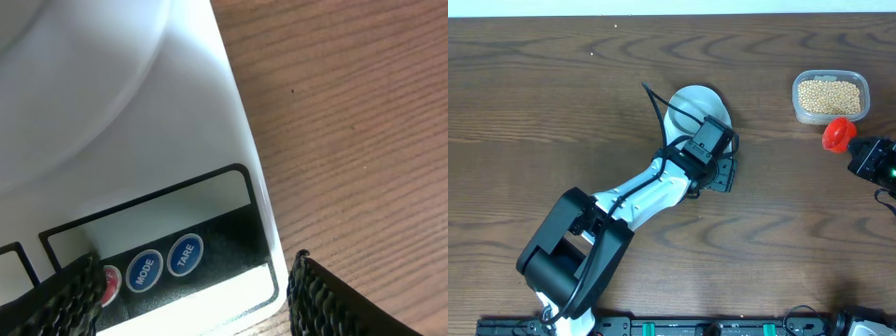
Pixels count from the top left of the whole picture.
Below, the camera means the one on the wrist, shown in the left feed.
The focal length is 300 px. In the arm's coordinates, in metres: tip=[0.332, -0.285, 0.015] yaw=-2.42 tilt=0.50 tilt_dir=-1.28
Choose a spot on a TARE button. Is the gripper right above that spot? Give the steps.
TARE button: at (185, 254)
Spot straight below the gripper: (190, 268)
Gap right in the image: about -0.002 m
Gap up in the image: about 0.006 m
Image right, in the arm's axes = (cos(yaw), sin(yaw)) = (cos(-2.42), sin(-2.42)) = (-0.751, -0.661)
Image up, in the arm's axes = (-sin(yaw), cos(yaw)) = (0.661, -0.751)
Move = gap right * image right + gap up * image up = -0.002 * (-0.751, -0.661) + 0.006 * (0.661, -0.751) = (0.005, -0.003) m
Target = tip + move = (0.332, -0.285) + (0.005, -0.003) = (0.337, -0.288) m
Distance to move = sqrt(0.005^2 + (-0.003)^2) = 0.006 m
Lined up (within 0.02 m)? 0.006 < 0.02, so yes
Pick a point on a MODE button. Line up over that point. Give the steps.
MODE button: at (145, 271)
Spot straight below the gripper: (190, 268)
Gap right in the image: about -0.015 m
Gap up in the image: about 0.000 m
Image right, in the arm's axes = (cos(yaw), sin(yaw)) = (cos(-2.42), sin(-2.42)) = (-0.751, -0.661)
Image up, in the arm's axes = (-sin(yaw), cos(yaw)) = (0.661, -0.751)
Move = gap right * image right + gap up * image up = -0.015 * (-0.751, -0.661) + 0.000 * (0.661, -0.751) = (0.011, 0.010) m
Target = tip + move = (0.332, -0.285) + (0.011, 0.010) = (0.343, -0.275) m
Distance to move = sqrt(0.011^2 + 0.010^2) = 0.015 m
Lined up before moving (within 0.02 m)? 0.015 < 0.02, so yes
